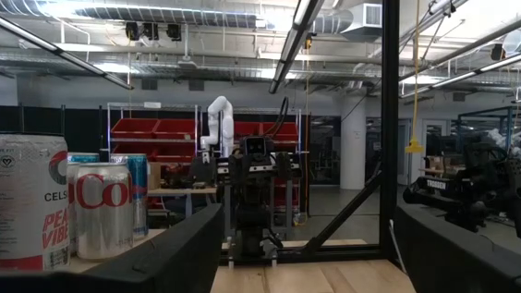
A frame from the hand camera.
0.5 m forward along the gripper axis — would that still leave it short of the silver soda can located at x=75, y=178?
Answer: No.
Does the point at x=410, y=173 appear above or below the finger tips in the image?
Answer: Above.
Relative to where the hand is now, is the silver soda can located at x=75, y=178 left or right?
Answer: left
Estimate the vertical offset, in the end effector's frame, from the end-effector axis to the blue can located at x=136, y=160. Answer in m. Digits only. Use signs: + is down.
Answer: 0.09
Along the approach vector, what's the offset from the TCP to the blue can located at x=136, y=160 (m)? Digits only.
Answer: 0.34
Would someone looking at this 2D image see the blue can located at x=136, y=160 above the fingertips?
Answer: Yes.
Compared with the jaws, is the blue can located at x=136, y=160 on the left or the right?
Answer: left
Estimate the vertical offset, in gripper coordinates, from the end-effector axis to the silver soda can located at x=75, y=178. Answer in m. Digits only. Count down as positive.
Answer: 0.08
